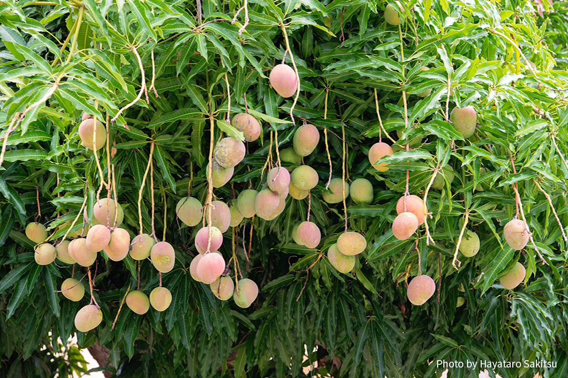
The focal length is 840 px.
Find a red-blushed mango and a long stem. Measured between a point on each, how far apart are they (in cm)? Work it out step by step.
Red-blushed mango: at (118, 244), depth ≈ 257.7 cm
Long stem: at (295, 71), depth ≈ 259.7 cm
Difference across the image ≈ 76.5 cm
Depth difference = 259.7 - 257.7 = 2.0 cm
Total distance = √(difference across the image² + depth difference²) = √(76.5² + 2.0²) = 76.5 cm
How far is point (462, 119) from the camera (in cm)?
271.7
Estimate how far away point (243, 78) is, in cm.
265.6
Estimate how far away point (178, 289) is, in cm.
337.6
